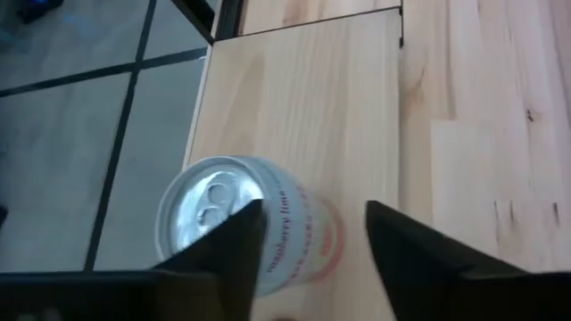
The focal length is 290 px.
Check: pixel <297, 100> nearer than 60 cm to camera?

yep

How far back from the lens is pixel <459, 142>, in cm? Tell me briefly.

About 23.9 cm from the camera.

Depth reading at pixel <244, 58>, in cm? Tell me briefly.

30.3 cm from the camera.

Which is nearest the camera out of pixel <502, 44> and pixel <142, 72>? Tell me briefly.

Closer: pixel <502, 44>

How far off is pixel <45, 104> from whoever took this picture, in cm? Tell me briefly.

That's 192.2 cm.

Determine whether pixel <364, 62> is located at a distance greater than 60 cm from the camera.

nope

